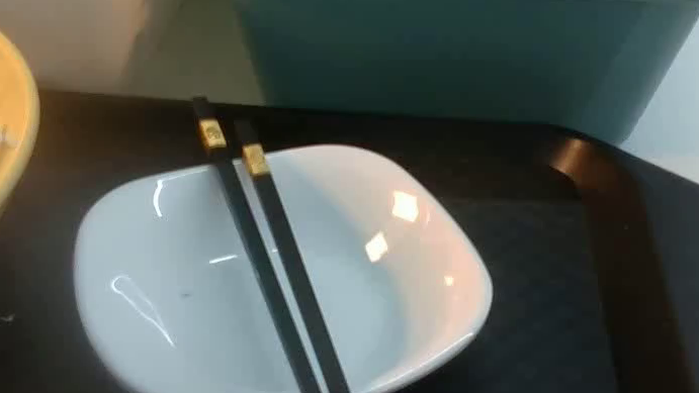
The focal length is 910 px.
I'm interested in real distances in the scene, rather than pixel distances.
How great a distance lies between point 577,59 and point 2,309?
0.772 feet

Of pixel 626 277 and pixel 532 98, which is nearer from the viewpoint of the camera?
pixel 626 277

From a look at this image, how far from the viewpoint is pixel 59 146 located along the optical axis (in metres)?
0.394

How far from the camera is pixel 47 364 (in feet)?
0.973

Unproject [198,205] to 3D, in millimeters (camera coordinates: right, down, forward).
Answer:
(-54, 3, 329)

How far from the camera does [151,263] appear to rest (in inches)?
12.08

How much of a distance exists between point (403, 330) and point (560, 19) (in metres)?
0.141

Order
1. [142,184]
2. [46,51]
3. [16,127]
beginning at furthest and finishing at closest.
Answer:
[46,51]
[142,184]
[16,127]

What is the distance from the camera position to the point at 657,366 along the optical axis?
27.8cm

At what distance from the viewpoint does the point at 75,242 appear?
0.952 feet

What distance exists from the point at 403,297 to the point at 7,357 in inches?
5.13

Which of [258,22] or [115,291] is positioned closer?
[115,291]

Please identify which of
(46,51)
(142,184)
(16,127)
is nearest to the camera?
(16,127)

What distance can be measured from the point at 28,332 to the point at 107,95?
0.142 meters

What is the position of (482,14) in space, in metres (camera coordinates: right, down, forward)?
(0.051, -0.070, 0.355)

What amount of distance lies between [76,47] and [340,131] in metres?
0.118

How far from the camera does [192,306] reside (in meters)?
0.306

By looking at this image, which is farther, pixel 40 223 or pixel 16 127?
pixel 40 223

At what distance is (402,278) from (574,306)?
2.53 inches

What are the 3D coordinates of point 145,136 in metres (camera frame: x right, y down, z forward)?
(-0.088, -0.025, 0.397)

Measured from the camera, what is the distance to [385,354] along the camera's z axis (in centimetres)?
28.6

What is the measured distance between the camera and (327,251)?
327 millimetres

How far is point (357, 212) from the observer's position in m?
0.327
